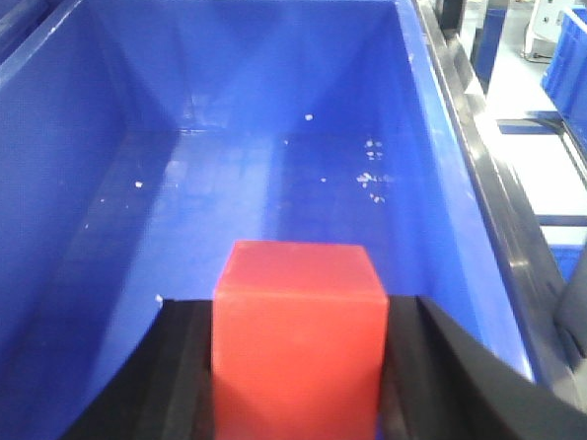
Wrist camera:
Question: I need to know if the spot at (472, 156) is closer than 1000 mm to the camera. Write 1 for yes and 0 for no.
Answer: 1

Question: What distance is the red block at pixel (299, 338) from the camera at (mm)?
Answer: 98 mm.

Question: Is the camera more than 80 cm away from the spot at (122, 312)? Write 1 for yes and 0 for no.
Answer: 0

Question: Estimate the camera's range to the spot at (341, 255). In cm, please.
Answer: 11.6 cm.

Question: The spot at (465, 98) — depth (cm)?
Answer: 62.3 cm.

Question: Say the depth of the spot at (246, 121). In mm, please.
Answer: 596 mm.

